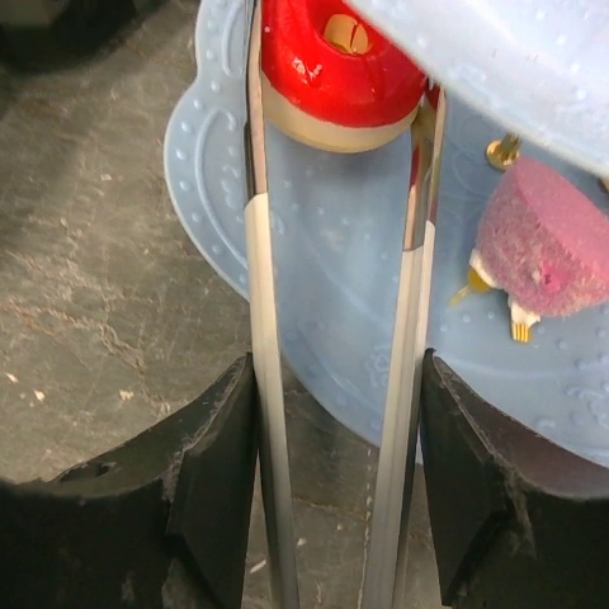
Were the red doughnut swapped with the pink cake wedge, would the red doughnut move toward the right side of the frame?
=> yes
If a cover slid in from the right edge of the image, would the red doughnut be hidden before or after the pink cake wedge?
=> after
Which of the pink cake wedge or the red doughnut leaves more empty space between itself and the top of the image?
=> the pink cake wedge
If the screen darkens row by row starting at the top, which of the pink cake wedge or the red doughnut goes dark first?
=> the red doughnut
